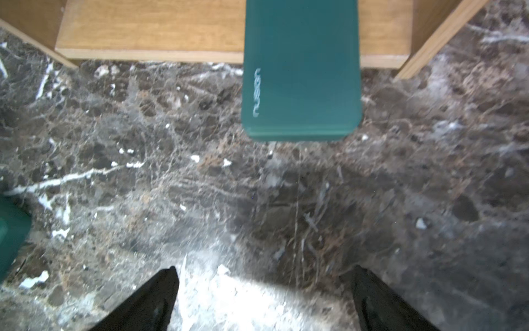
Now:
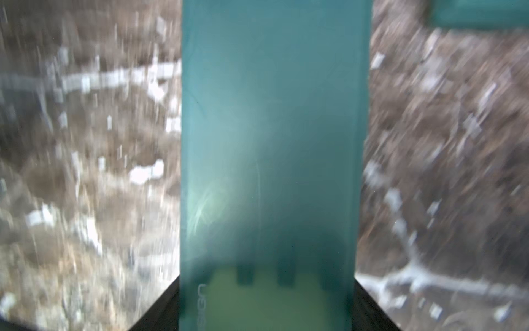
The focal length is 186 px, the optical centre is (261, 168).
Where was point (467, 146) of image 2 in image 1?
[306, 242]
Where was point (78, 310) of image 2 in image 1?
out of view
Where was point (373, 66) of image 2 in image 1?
[222, 168]
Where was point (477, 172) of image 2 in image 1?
[317, 268]
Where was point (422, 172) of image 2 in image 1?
[267, 270]
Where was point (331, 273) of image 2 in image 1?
moved
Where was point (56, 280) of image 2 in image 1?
out of view
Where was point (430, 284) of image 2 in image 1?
out of view
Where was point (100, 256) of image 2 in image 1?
out of view
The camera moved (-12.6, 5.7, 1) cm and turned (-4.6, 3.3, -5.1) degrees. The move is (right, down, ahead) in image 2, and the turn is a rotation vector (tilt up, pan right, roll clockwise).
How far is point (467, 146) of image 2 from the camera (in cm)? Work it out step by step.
Same point in image 1: (306, 242)
Lens distortion: small
Corrected for the turn = (306, 242) rotated by (4.6, -3.3, 5.1) degrees = (288, 228)
Disparity in x = 288 - 467 = -179 px
Pixels from centre = 288 - 261 = 27 px
Depth = (focal length * move right - pixels from centre * move ahead) / disparity = (186 * (-12.6) - 27 * 1) / (-179) = (-2343.6 - 27) / (-179) = -2370.6 / (-179) = 13.2 cm
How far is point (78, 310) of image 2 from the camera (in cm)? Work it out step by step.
Same point in image 1: out of view, so can't triangulate
Depth by eye ≈ 15.3 cm
